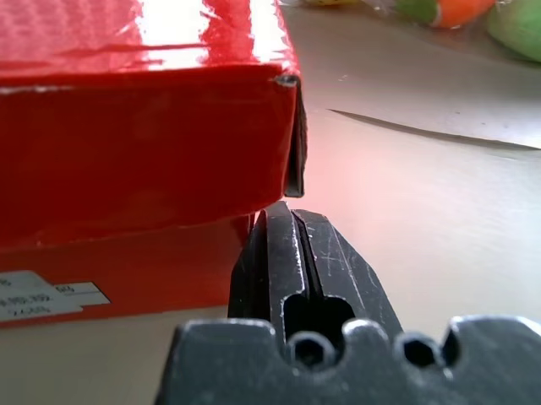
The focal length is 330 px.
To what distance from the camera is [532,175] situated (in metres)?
0.15

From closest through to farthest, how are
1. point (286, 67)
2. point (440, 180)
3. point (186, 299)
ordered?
point (286, 67), point (186, 299), point (440, 180)

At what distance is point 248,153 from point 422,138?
0.446 ft

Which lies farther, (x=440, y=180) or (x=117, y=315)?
(x=440, y=180)

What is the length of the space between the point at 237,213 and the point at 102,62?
3.3 cm

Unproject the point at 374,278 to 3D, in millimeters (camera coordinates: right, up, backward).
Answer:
(22, -16, -68)

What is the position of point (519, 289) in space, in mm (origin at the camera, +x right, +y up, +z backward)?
(91, -32, -119)

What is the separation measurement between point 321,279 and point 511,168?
142 mm

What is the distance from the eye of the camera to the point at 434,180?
14.9cm

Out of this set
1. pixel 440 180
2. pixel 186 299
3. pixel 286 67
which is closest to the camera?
pixel 286 67

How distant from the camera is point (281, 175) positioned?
0.201 feet

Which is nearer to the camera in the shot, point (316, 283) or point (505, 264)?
point (316, 283)

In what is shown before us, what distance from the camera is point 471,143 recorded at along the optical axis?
165mm

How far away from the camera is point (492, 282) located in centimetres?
12.0

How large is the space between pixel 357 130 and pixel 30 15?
0.14 meters

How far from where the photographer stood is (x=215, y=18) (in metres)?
0.06

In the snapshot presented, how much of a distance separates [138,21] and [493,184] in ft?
0.51

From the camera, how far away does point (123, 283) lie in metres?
0.09

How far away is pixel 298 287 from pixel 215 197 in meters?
0.02

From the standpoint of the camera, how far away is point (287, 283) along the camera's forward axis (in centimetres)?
6.3

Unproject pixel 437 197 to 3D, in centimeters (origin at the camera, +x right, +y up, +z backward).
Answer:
(7.4, 0.2, -14.3)

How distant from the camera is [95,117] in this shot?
4.9 cm

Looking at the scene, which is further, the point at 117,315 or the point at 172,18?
the point at 117,315
